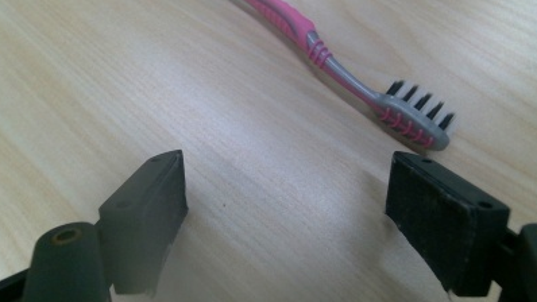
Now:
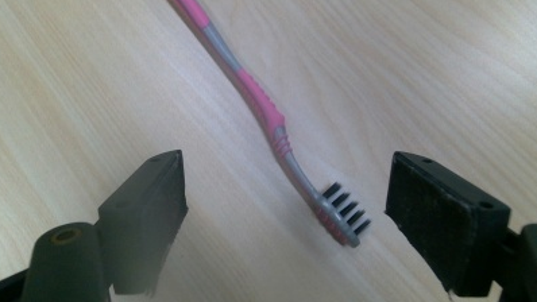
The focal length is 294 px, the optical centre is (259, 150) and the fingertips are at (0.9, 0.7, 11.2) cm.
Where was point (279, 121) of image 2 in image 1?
[308, 27]
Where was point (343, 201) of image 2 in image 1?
[413, 94]
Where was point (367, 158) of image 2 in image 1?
[420, 57]
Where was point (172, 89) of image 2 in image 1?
[177, 27]
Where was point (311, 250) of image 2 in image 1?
[382, 166]
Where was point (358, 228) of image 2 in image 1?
[442, 122]
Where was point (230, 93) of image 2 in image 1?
[243, 20]
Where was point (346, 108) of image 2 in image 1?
[379, 12]
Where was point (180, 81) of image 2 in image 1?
[184, 18]
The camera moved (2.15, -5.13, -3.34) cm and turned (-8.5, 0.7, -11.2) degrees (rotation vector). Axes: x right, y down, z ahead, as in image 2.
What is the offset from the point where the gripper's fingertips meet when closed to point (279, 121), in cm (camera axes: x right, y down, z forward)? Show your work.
Match in image 1: (308, 27)
Lens distortion: small
Without the rotation = (308, 27) rotated by (8.5, -0.7, 11.2) degrees = (337, -15)
Shift in y = -15 - 121 = -136 px
Pixels from centre = -15 - 150 = -165 px
Depth = (focal length × move down - pixels from centre × move ahead) / shift = (294 × (-5.13) - (-165) × (-3.34)) / (-136) = (-1508.22 - 551.1) / (-136) = -2059.32 / (-136) = 15.1 cm
Right of the camera = (x - centre x) × depth / focal length = (279 - 259) × 15.1 / 294 = 1.0 cm
Down from the camera = (y - centre y) × depth / focal length = (121 - 150) × 15.1 / 294 = -1.5 cm
Offset = (right, down, depth) - fingertips = (1.0, -1.5, 15.1) - (0.9, 0.7, 11.2) = (0.1, -2.2, 3.9) cm
Between the fingers? no
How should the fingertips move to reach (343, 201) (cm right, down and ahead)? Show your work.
Match in image 1: (413, 94)
Lens distortion: small
Without the rotation = (413, 94) rotated by (8.5, -0.7, 11.2) degrees = (426, 80)
Shift in y = 80 - 201 = -121 px
Pixels from centre = 80 - 150 = -70 px
Depth = (focal length × move down - pixels from centre × move ahead) / shift = (294 × (-5.13) - (-70) × (-3.34)) / (-121) = (-1508.22 - 233.8) / (-121) = -1742.02 / (-121) = 14.4 cm
Right of the camera = (x - centre x) × depth / focal length = (343 - 259) × 14.4 / 294 = 4.1 cm
Down from the camera = (y - centre y) × depth / focal length = (201 - 150) × 14.4 / 294 = 2.5 cm
Offset = (right, down, depth) - fingertips = (4.1, 2.5, 14.4) - (0.9, 0.7, 11.2) = (3.2, 1.8, 3.2) cm
Between the fingers? no
